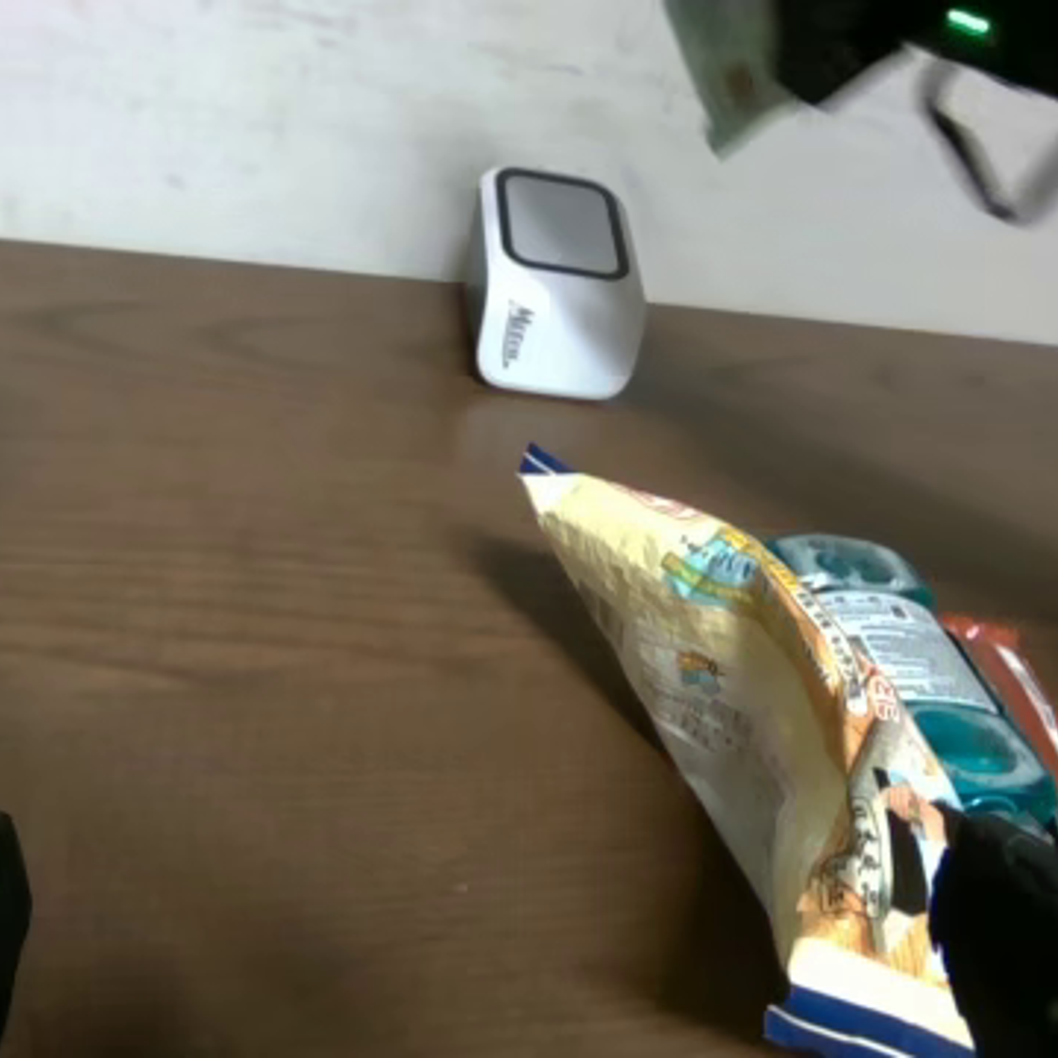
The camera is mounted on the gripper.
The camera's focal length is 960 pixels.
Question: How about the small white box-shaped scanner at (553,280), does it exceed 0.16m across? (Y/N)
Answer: N

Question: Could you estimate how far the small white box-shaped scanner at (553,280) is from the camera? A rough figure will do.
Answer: 0.50m

